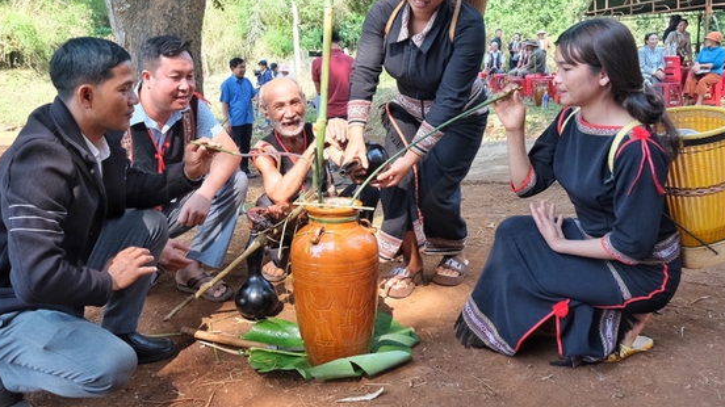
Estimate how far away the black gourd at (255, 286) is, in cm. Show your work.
Edge pixels: (246, 257), (265, 318)
Physical size ≈ 29.2 cm
Size in the image = √((265 - 246)² + (318 - 257)²) = 64 px
Focal length ≈ 610 px
Depth = focal length · physical size / size in the image = 610 · 29.2 / 64 = 278.3 cm
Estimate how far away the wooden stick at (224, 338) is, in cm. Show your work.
Edge pixels: (180, 330), (267, 348)
Physical size ≈ 36.9 cm
Size in the image = √((267 - 180)² + (348 - 330)²) = 89 px
Depth = focal length · physical size / size in the image = 610 · 36.9 / 89 = 252.9 cm
